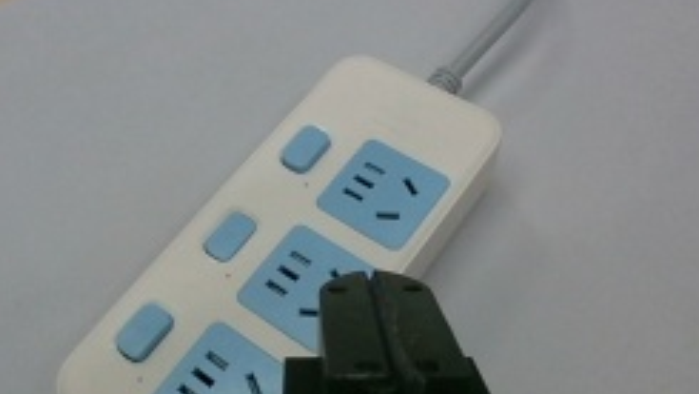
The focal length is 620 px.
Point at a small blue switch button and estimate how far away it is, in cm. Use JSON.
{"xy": [144, 329], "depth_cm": 19.3}
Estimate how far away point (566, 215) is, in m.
0.235
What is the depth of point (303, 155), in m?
0.217
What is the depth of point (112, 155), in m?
0.266
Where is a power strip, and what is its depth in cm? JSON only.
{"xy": [352, 195], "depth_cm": 21.0}
